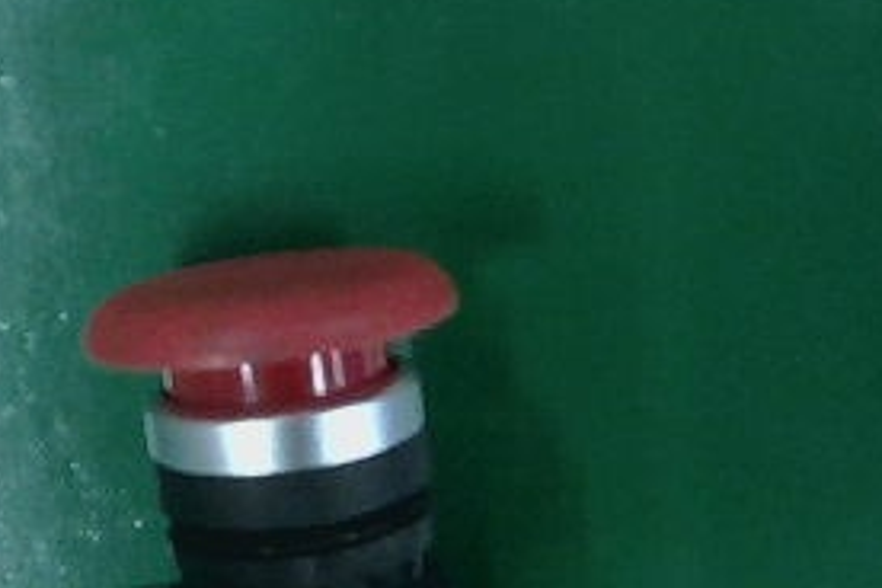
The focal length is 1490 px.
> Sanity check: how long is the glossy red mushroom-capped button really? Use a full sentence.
The true length of the glossy red mushroom-capped button, not its pixel size, is 4.0 centimetres.
